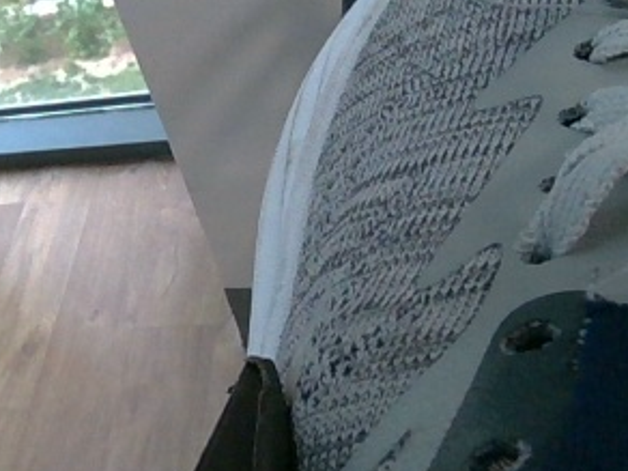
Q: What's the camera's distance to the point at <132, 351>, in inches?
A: It's roughly 40.7 in from the lens.
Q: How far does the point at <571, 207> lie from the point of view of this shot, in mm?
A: That's 81 mm.
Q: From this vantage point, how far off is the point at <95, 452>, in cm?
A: It's roughly 95.2 cm from the lens.
